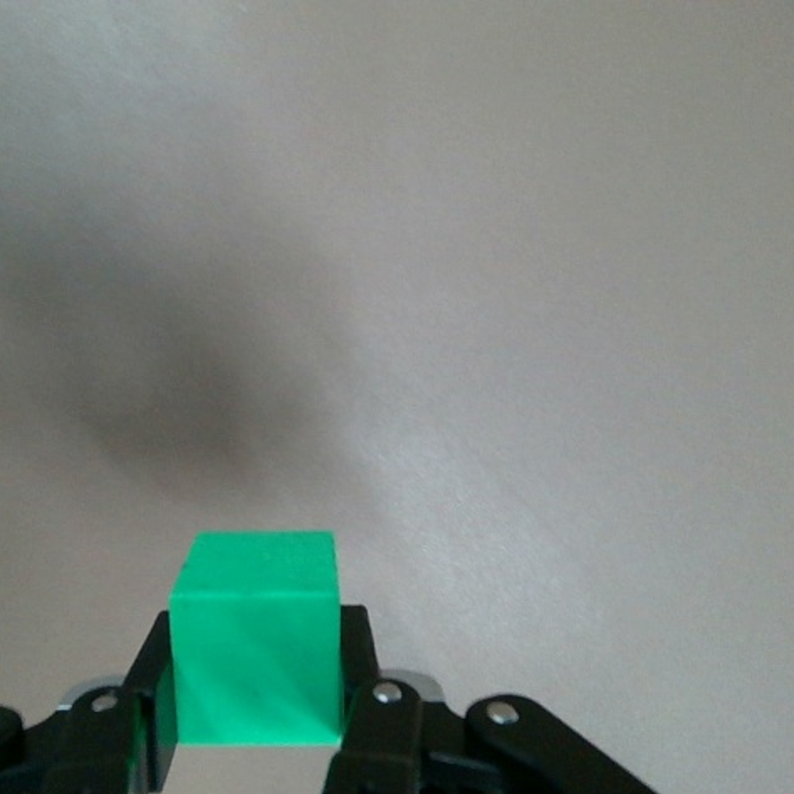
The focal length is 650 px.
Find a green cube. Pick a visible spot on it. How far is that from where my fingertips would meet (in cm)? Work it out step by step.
Where the fingertips would meet: pixel (261, 642), depth ≈ 16.4 cm
Green cube: pixel (254, 600), depth ≈ 13.3 cm
Forward = object depth − fingertip depth = 13.3 − 16.4 = -3.1 cm
Right of the fingertips ≈ 0.1 cm
Down from the fingertips ≈ -2.0 cm
Total distance = √(forward² + right² + down²) = √((-3.1)² + 0.1² + (-2.0)²) = 3.7 cm
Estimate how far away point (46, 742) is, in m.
0.112
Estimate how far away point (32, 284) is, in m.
0.242
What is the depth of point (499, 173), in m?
0.243
